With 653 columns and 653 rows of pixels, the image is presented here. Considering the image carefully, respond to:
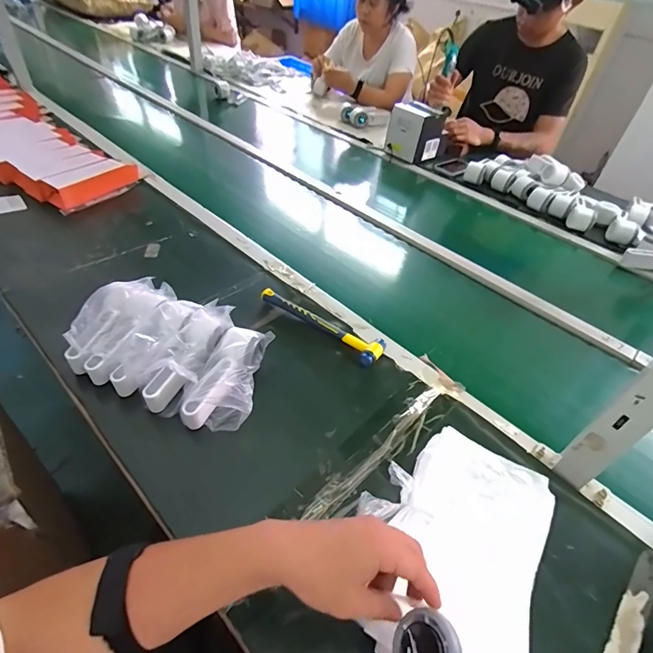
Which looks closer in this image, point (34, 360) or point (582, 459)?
point (582, 459)

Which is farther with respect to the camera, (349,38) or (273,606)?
(349,38)

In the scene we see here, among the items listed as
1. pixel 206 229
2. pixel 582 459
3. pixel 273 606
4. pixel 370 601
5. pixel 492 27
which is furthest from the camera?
pixel 492 27

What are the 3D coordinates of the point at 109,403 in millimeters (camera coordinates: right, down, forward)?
(-319, 113, 591)

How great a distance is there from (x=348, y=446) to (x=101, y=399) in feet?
1.194

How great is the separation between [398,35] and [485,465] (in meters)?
1.826

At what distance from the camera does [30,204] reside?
36.42 inches

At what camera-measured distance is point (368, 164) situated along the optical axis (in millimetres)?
1937

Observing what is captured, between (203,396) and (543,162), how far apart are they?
117.5cm

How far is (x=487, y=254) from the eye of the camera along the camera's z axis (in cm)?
178.5

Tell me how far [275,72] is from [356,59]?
0.367 metres

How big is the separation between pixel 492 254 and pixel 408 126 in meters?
0.772

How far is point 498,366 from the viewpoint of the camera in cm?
70.1

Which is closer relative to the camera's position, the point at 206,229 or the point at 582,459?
the point at 582,459

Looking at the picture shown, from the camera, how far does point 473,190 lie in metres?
1.241

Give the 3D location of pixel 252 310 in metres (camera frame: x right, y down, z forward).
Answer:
(-0.137, -0.030, 0.744)

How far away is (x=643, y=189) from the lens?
6.226 ft

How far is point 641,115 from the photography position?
187.4 cm

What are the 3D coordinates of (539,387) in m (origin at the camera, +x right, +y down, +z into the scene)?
(0.362, 0.104, 0.685)

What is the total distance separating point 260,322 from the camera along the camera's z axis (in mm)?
725

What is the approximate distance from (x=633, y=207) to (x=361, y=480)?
1127 mm

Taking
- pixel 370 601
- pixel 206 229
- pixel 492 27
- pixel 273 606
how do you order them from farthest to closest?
pixel 492 27, pixel 206 229, pixel 273 606, pixel 370 601

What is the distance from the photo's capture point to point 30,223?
88.9 cm
